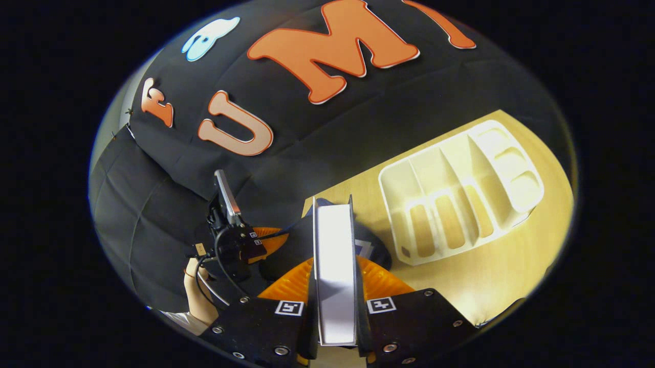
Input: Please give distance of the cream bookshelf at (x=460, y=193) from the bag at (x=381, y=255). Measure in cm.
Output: I'd say 29.9 centimeters.
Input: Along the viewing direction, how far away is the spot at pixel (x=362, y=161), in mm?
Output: Around 620 millimeters.
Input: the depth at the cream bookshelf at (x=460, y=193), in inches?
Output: 13.8 inches or so.
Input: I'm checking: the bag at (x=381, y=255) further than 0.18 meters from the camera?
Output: Yes.
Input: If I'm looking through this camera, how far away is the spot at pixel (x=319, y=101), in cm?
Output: Depth: 39.7 centimeters.
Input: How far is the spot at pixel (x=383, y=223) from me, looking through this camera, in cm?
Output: Depth: 49.9 centimeters.
